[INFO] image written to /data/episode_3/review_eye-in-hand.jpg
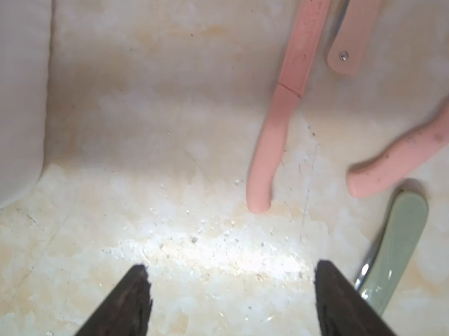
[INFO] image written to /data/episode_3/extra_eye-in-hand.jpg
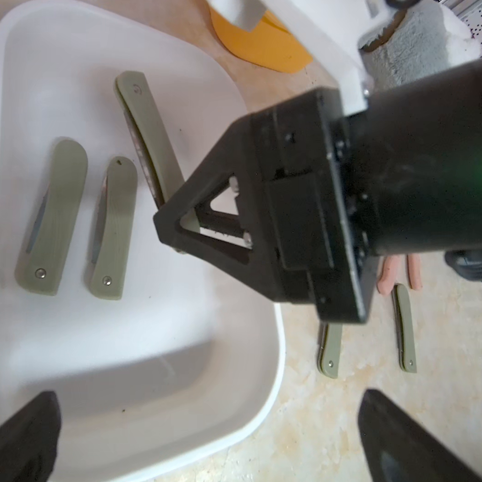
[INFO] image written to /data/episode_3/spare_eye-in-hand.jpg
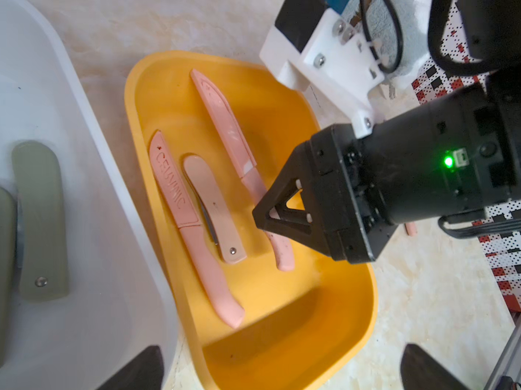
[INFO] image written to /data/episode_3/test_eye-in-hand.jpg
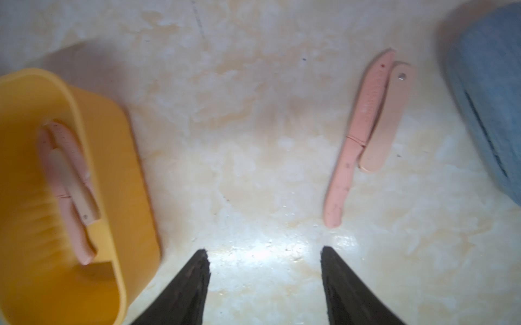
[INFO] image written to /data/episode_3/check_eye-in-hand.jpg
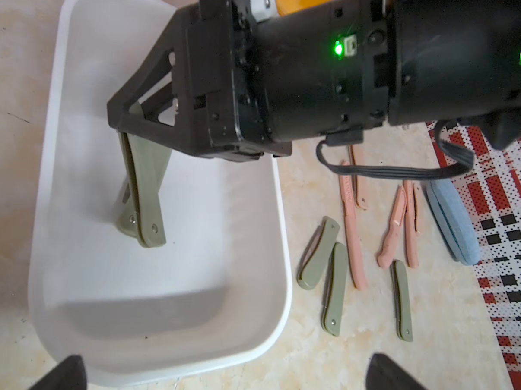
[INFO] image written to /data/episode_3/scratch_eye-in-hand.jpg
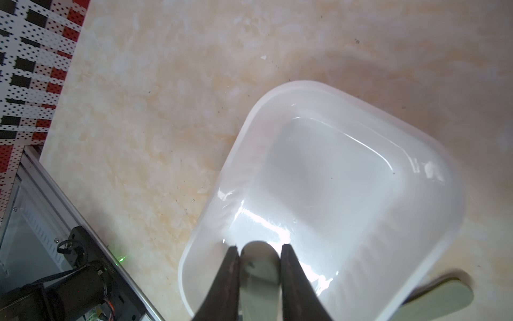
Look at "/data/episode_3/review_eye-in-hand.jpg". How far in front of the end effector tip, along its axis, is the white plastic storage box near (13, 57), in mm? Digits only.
128
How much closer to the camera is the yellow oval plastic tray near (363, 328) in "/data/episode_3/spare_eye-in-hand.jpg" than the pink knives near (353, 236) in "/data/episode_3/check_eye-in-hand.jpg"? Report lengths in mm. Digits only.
167
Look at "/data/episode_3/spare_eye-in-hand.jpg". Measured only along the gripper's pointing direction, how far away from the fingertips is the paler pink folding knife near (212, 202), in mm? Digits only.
145
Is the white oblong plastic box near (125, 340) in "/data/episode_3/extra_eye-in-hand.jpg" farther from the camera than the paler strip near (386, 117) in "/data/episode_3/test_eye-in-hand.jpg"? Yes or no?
yes
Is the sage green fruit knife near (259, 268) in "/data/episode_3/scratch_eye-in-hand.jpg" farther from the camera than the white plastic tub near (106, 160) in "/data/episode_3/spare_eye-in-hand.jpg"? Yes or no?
no
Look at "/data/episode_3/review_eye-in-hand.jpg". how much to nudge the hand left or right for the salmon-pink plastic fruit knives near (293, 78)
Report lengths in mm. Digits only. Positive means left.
-46
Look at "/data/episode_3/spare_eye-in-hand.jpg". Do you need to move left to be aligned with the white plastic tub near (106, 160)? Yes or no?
yes
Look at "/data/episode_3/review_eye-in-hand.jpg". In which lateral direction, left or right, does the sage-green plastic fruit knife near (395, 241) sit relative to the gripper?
right
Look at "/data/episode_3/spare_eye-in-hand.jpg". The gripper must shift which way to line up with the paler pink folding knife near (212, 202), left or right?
left
